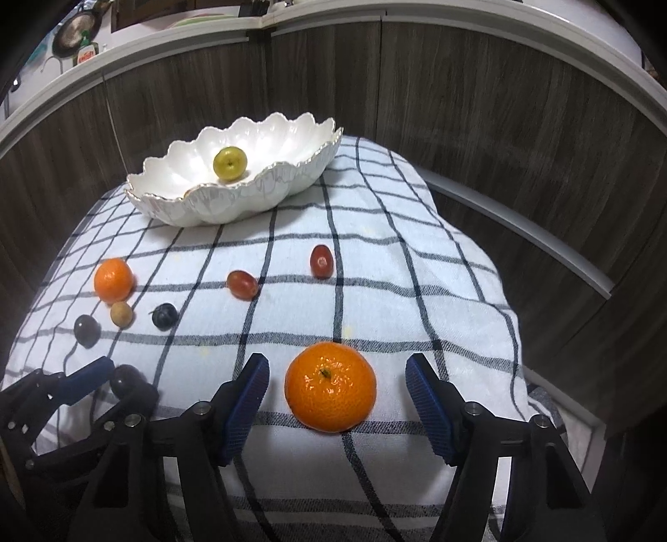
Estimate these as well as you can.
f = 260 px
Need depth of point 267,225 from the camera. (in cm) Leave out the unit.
25.0
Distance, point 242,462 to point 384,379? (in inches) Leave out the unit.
3.7
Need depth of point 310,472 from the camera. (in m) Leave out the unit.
0.104
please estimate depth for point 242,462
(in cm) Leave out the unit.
10.7
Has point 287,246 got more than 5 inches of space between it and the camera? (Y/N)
Y.
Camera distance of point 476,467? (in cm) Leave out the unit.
4.8
